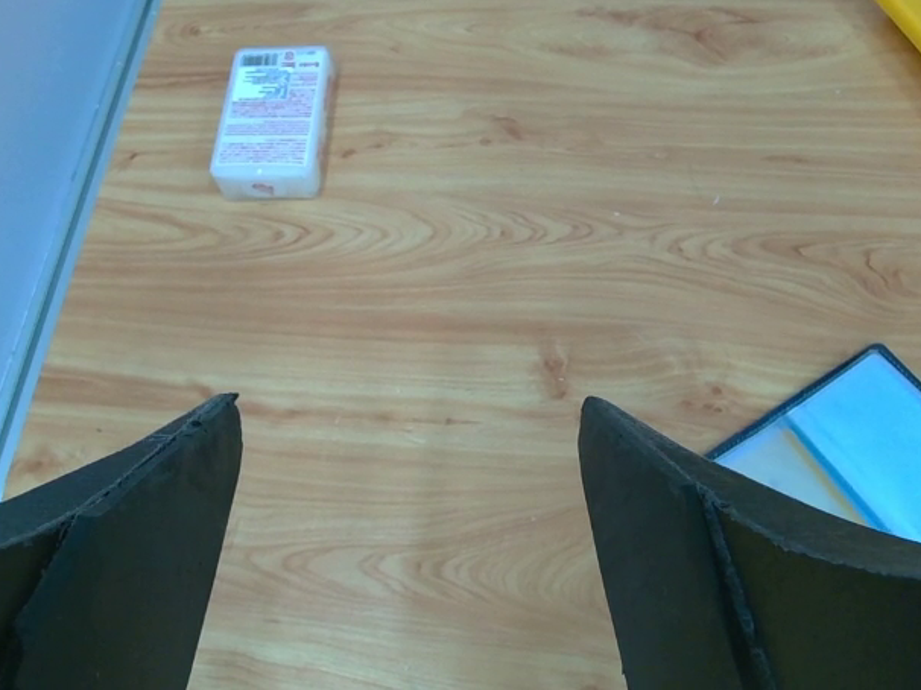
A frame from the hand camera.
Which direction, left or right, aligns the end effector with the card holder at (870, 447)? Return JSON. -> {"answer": "right"}
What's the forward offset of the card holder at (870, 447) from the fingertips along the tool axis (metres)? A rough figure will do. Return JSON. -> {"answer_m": 0.09}
